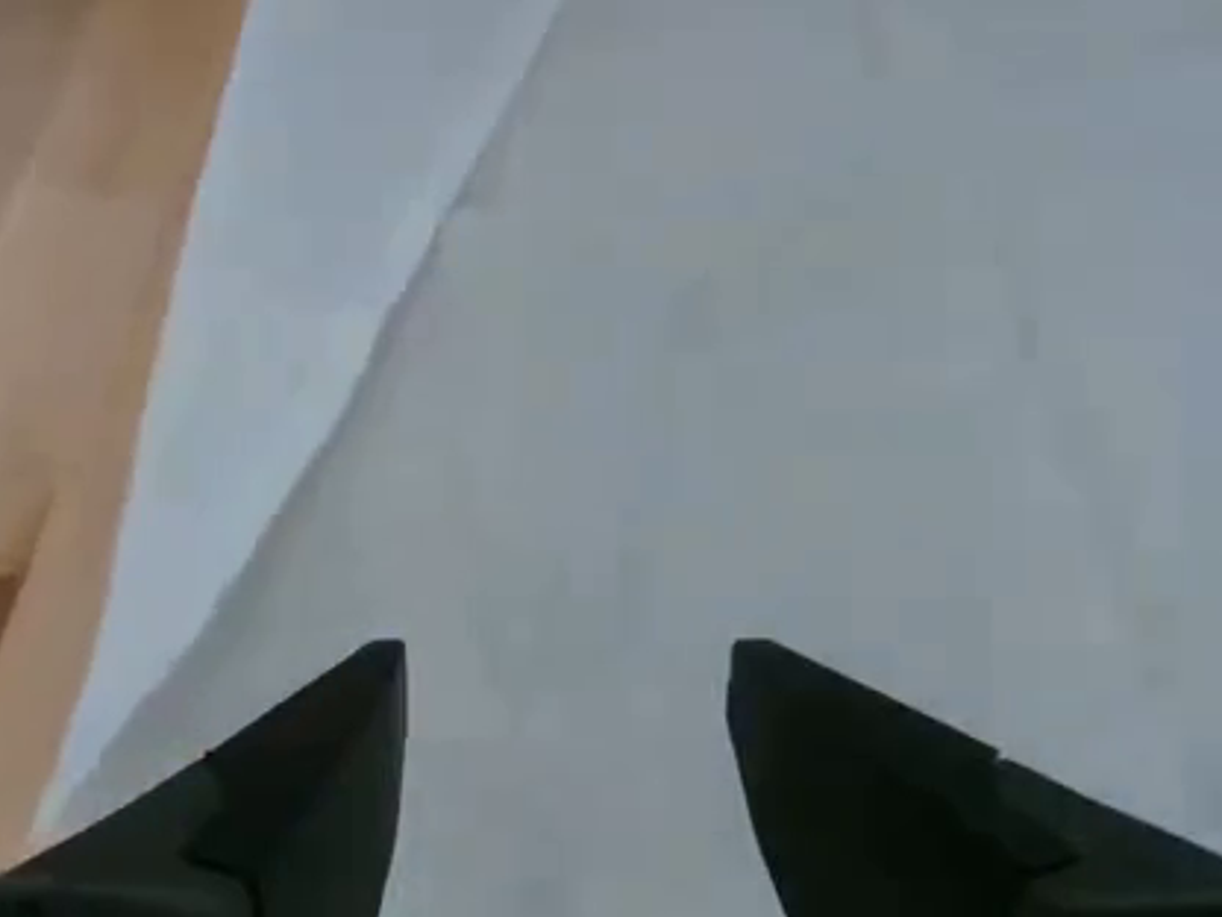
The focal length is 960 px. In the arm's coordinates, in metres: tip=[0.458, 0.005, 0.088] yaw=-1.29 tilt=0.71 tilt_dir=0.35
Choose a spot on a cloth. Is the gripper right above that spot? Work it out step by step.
Cloth: pixel (859, 339)
Spot straight below the gripper: (565, 771)
Offset right in the image ≈ 0.069 m
Offset up in the image ≈ 0.091 m
Image right, in the arm's axes = (cos(yaw), sin(yaw)) = (cos(-1.29), sin(-1.29)) = (0.277, -0.961)
Image up, in the arm's axes = (-sin(yaw), cos(yaw)) = (0.961, 0.277)
Move = offset right × image right + offset up × image up = 0.069 × (0.277, -0.961) + 0.091 × (0.961, 0.277) = (0.107, -0.041) m
New position = tip + move = (0.458, 0.005) + (0.107, -0.041) = (0.565, -0.036) m
Length of the move = √(0.107² + (-0.041)²) = 0.115 m
Lined up (within 0.02 m)? 0.115 ≥ 0.02, so no
